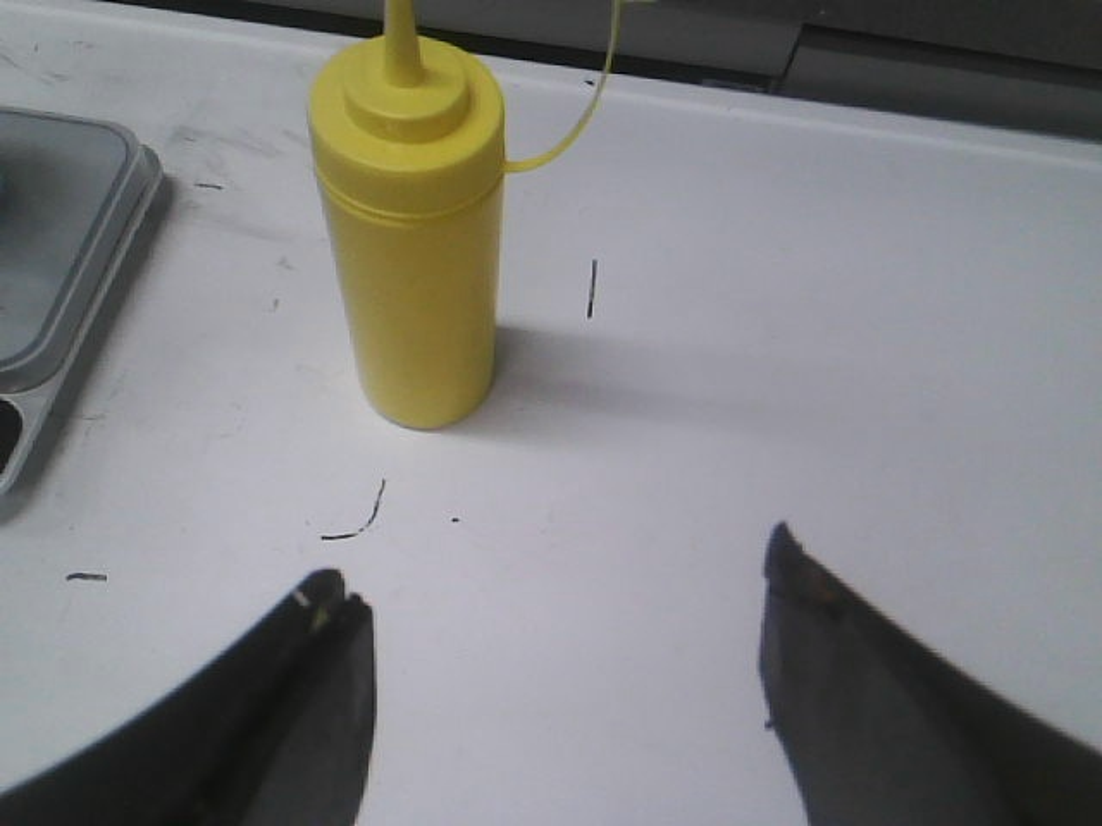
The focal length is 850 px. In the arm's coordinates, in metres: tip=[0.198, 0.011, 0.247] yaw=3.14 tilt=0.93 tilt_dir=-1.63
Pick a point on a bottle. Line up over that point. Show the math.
Bottle: at (407, 110)
Spot straight below the gripper: below the picture
Gap right in the picture ≈ -0.039 m
Gap up in the picture ≈ 0.168 m
Picture right, in the arm's axes = (cos(yaw), sin(yaw)) = (cos(3.14), sin(3.14)) = (-1.000, 0.002)
Picture up, in the arm's axes = (-sin(yaw), cos(yaw)) = (-0.002, -1.000)
Move = gap right · picture right + gap up · picture up = -0.039 · (-1.000, 0.002) + 0.168 · (-0.002, -1.000) = (0.039, -0.168) m
Target = tip + move = (0.198, 0.011) + (0.039, -0.168) = (0.237, -0.157) m
Distance to move = √(0.039² + (-0.168)²) = 0.172 m
Already lined up (within 0.02 m)? 0.172 ≥ 0.02, so no
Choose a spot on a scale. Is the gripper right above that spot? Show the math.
Scale: at (78, 179)
Spot straight below the gripper: below the picture
Gap right in the picture ≈ -0.208 m
Gap up in the picture ≈ 0.263 m
Picture right, in the arm's axes = (cos(yaw), sin(yaw)) = (cos(3.14), sin(3.14)) = (-1.000, 0.002)
Picture up, in the arm's axes = (-sin(yaw), cos(yaw)) = (-0.002, -1.000)
Move = gap right · picture right + gap up · picture up = -0.208 · (-1.000, 0.002) + 0.263 · (-0.002, -1.000) = (0.207, -0.263) m
Target = tip + move = (0.198, 0.011) + (0.207, -0.263) = (0.405, -0.252) m
Distance to move = √(0.207² + (-0.263)²) = 0.335 m
Lined up (within 0.02 m)? 0.335 ≥ 0.02, so no
